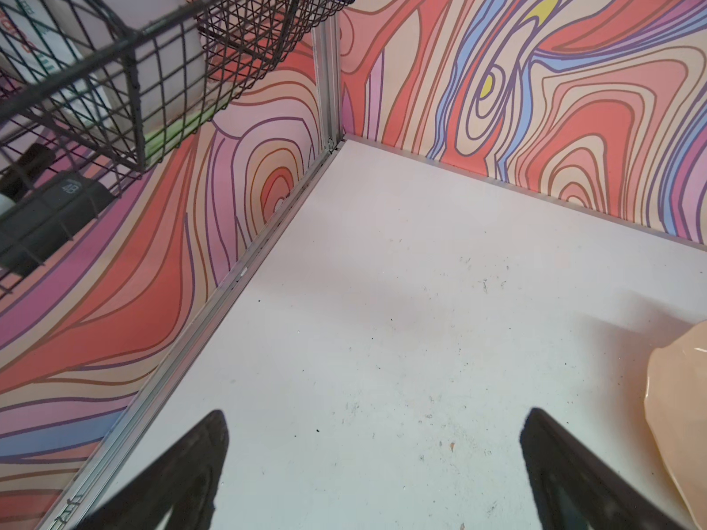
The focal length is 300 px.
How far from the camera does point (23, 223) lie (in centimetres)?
11.8

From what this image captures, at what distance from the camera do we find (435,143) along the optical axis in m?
0.56

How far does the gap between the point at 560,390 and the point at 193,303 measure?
0.48 m

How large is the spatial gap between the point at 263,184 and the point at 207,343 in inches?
9.53

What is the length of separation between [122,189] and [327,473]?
28.8cm

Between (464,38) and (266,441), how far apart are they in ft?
1.85

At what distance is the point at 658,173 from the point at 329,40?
56.7 centimetres

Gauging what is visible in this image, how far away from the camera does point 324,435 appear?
0.32 metres

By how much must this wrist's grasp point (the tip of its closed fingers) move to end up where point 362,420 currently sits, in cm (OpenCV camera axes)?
(0.6, 10.9, 23.1)

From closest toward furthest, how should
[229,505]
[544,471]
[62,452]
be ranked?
[544,471]
[229,505]
[62,452]

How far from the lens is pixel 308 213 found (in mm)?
484

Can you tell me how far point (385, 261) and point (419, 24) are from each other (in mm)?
344

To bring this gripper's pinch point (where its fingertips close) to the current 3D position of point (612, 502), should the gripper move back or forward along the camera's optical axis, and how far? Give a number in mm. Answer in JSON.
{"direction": "back", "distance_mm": 36}

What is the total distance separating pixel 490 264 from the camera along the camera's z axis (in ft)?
1.43

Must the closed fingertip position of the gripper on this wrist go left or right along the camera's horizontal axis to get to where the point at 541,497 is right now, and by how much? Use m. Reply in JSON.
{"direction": "right", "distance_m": 0.046}

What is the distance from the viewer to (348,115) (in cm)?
59.4

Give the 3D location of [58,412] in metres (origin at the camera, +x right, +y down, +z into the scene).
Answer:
(-0.282, 0.132, 0.306)

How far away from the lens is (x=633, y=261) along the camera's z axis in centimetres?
44.0

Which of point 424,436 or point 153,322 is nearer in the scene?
point 424,436

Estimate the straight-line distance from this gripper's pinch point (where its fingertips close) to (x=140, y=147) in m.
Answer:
0.14

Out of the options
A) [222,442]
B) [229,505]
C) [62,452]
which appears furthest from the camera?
[62,452]

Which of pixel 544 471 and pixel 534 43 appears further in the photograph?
pixel 534 43

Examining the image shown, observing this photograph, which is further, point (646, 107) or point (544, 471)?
point (646, 107)

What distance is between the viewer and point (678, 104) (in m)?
0.38

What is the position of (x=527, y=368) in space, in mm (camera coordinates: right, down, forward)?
(214, 118, 353)

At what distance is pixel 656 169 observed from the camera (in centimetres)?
43.9

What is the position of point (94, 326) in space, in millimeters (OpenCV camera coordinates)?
(-254, 56, 310)
